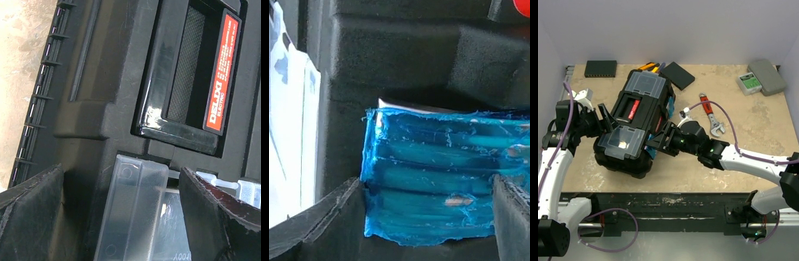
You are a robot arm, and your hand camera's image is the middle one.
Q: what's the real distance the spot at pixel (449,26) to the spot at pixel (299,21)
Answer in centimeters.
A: 5.5 centimeters
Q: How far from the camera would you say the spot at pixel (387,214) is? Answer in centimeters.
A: 14.7 centimeters
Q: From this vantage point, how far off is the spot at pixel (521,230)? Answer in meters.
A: 0.102 meters
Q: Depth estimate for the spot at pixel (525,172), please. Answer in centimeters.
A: 14.5 centimeters
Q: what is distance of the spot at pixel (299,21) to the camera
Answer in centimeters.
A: 13.8 centimeters
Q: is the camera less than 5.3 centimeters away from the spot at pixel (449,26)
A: no
